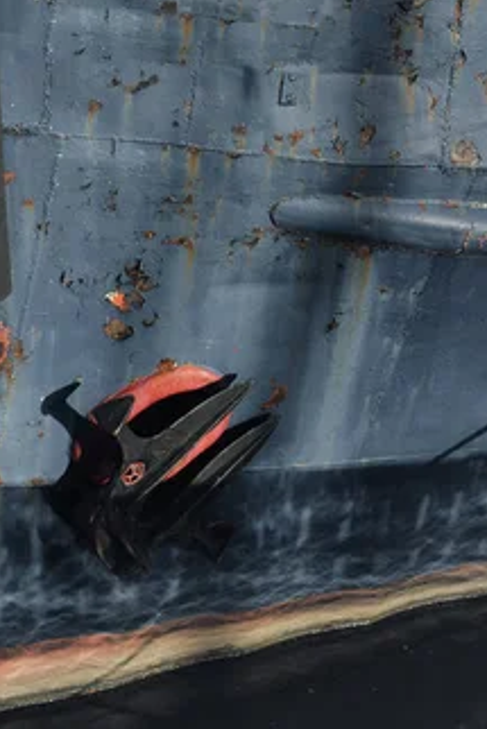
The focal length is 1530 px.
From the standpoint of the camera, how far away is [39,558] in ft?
15.2

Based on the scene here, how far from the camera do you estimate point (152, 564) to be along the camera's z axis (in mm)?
4767

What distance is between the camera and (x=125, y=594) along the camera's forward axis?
15.8 feet

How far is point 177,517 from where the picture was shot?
14.9 feet

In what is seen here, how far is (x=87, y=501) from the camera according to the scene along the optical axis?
4.44 metres

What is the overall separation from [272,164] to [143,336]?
2.04 ft

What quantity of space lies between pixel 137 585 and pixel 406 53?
1862 millimetres

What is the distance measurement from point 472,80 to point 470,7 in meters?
0.21

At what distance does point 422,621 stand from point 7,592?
150cm

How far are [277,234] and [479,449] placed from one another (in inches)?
44.2

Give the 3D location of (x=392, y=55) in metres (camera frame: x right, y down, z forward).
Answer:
(0.40, -0.83, 4.07)

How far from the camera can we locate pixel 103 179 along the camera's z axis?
4.12 meters

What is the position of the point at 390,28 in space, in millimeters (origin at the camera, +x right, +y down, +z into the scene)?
(393, -895, 4028)

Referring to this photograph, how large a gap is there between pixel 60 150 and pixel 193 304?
60cm

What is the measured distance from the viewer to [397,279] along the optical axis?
14.5 ft

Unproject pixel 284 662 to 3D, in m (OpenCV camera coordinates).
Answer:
(0.13, 0.98, 5.15)

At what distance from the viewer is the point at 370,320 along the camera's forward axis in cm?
447

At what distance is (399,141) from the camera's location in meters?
4.19
